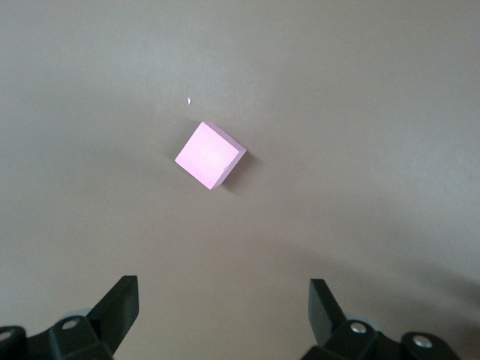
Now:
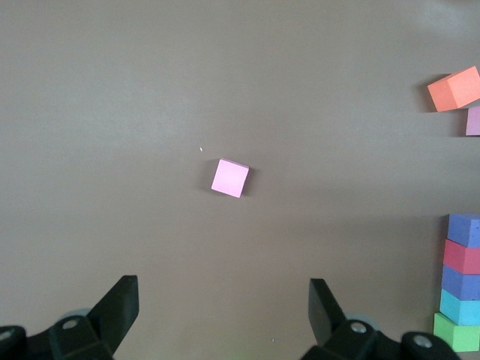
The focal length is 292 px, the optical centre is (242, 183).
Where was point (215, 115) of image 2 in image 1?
[226, 57]
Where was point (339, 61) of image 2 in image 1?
[451, 32]
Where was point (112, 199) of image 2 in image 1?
[54, 127]
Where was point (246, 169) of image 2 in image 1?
[238, 150]
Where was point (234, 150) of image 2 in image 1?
[235, 118]
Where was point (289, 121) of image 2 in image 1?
[331, 102]
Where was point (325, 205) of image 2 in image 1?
[339, 246]
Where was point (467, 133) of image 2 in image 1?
out of view
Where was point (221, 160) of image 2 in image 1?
[203, 125]
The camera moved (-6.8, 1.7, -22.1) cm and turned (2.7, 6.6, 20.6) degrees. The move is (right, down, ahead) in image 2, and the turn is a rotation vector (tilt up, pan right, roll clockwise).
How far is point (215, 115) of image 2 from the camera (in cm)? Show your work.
In image 1: (226, 57)
Lens distortion: small
Corrected for the turn = (226, 57) rotated by (-2.7, -6.6, -20.6) degrees = (152, 90)
Shift in x = 152 - 215 = -63 px
Pixels from centre = 152 - 242 = -90 px
Depth = (focal length · move right - pixels from centre · move ahead) / shift = (292 · (-6.8) - (-90) · (-22.1)) / (-63) = (-1985.6 - 1989) / (-63) = -3974.6 / (-63) = 63.1 cm
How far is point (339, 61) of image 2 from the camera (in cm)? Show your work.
In image 1: (451, 32)
Lens distortion: small
Corrected for the turn = (451, 32) rotated by (-2.7, -6.6, -20.6) degrees = (343, 5)
Shift in y = 5 - 61 = -56 px
Pixels from centre = 5 - 183 = -178 px
Depth = (focal length · move down - pixels from centre · move ahead) / shift = (292 · 1.7 - (-178) · (-22.1)) / (-56) = (496.4 - 3933.8) / (-56) = -3437.4 / (-56) = 61.4 cm
